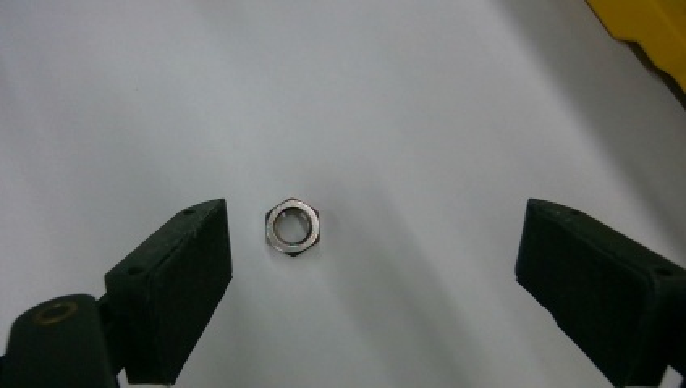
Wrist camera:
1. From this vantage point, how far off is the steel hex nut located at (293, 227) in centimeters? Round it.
15
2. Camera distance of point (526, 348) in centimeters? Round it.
15
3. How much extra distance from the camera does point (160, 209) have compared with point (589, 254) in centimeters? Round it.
7
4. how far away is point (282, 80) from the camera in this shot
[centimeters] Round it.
16
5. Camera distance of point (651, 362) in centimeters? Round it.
6
